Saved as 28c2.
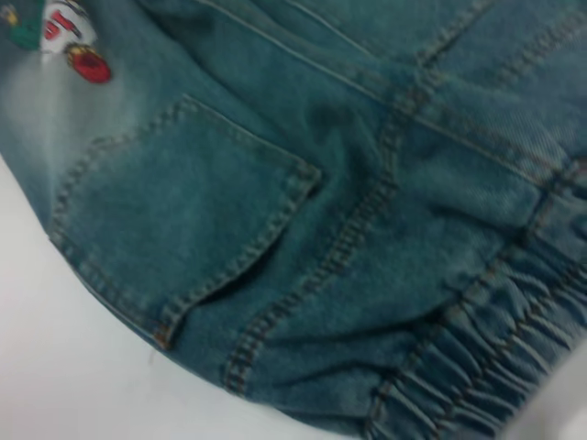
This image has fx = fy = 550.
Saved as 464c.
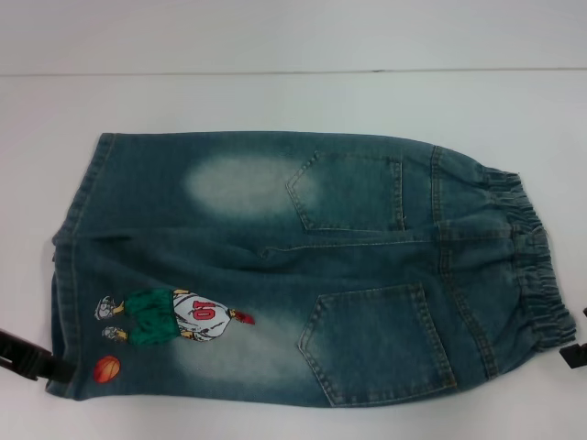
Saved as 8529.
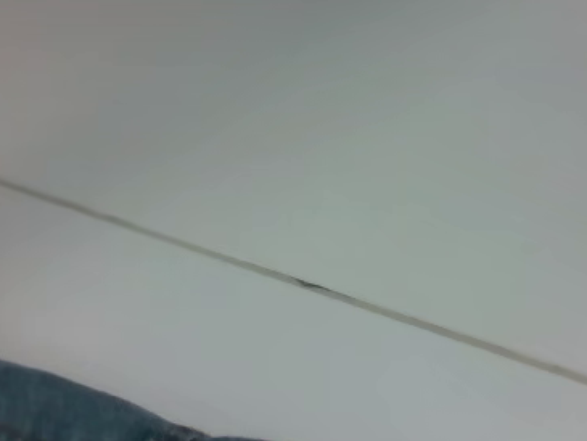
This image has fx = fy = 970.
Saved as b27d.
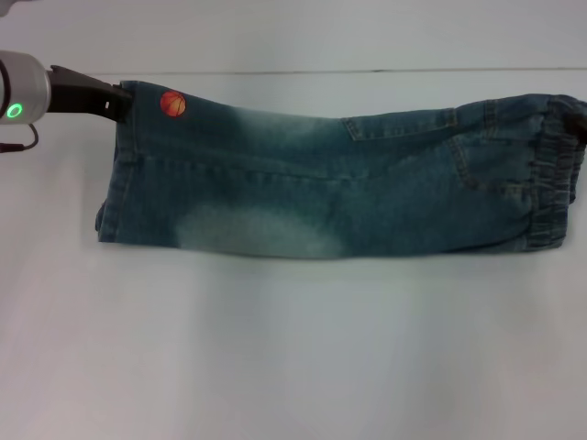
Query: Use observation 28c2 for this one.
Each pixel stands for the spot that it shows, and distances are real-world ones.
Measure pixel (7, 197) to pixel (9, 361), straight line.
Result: 9.6 cm.
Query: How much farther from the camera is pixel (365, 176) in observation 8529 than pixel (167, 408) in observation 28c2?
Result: 26.0 cm.
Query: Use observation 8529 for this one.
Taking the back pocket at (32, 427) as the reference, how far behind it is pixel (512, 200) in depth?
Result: 14.6 cm.
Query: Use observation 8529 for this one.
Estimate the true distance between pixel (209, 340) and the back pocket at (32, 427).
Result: 8.5 cm.
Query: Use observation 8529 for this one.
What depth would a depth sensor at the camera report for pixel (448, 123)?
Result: 55.8 cm.
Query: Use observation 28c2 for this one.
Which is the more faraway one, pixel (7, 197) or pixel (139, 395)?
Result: Pixel (7, 197).
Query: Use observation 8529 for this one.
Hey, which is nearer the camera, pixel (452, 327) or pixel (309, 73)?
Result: Pixel (452, 327).
